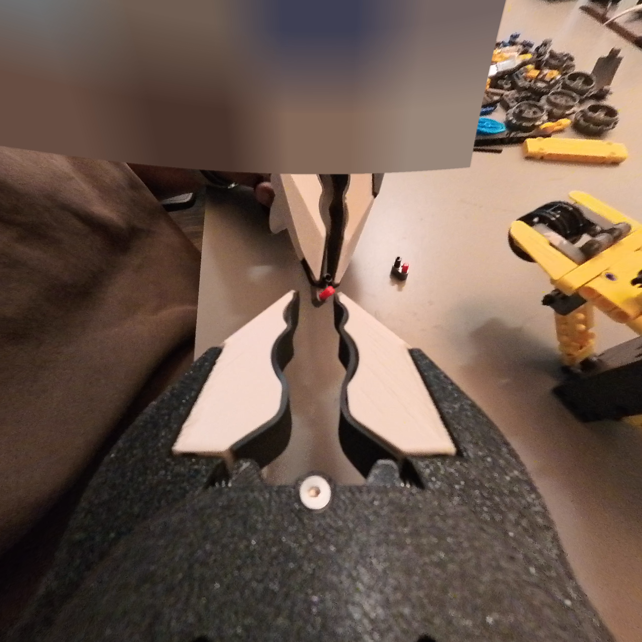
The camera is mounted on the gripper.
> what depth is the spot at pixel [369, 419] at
Approx. 70 millimeters
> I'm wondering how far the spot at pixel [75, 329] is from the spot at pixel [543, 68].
Approx. 571 millimeters
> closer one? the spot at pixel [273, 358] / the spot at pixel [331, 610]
The spot at pixel [331, 610]
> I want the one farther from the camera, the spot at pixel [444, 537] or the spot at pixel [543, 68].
The spot at pixel [543, 68]
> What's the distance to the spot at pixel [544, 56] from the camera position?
Approx. 336 millimeters
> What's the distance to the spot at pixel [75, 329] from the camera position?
Approx. 167 millimeters
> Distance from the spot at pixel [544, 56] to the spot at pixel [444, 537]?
Approx. 534 millimeters
